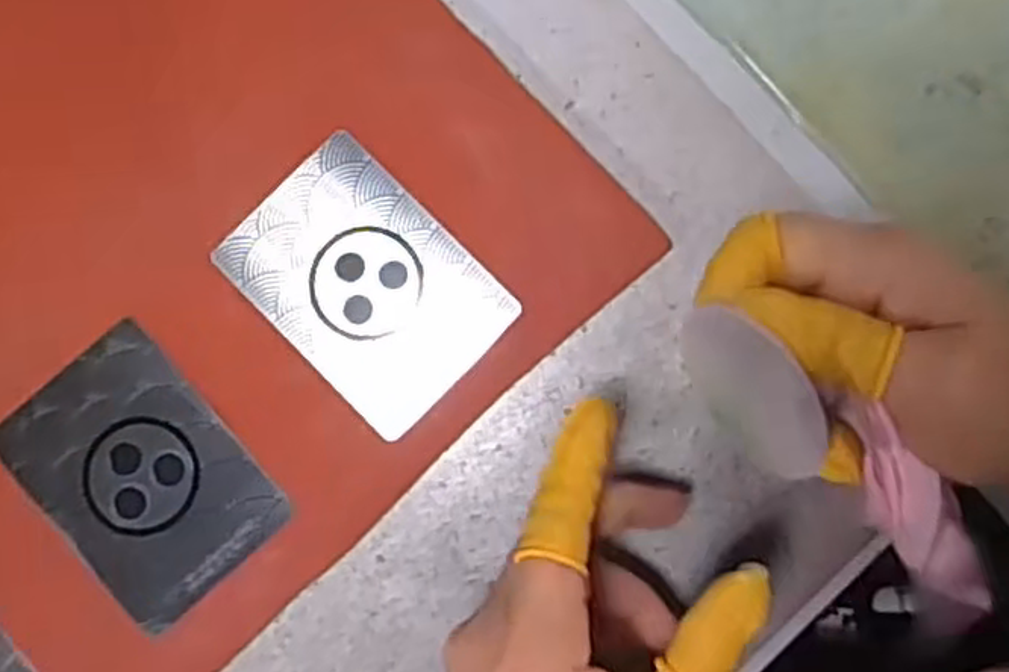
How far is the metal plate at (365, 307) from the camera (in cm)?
33.2
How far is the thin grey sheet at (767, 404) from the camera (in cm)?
25.9
